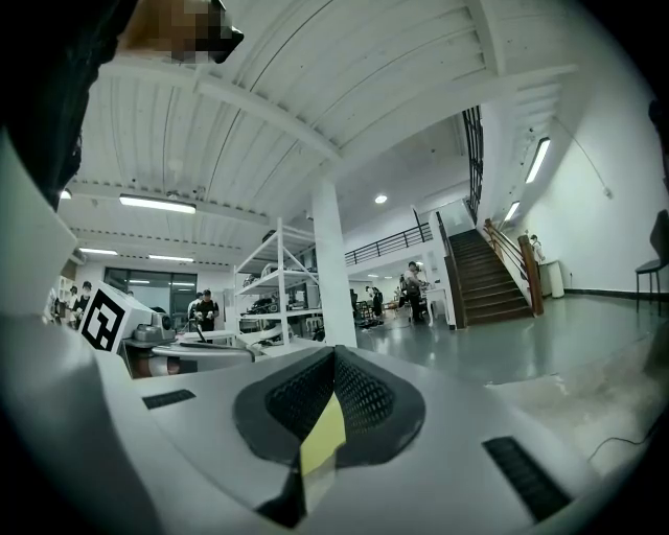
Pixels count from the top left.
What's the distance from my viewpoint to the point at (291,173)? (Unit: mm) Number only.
2081
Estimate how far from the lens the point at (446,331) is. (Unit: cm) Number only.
230.1
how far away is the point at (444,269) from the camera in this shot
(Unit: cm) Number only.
255.9
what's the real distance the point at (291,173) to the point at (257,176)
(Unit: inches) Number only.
19.5
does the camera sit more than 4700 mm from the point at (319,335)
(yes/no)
no
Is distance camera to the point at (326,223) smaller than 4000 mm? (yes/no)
yes
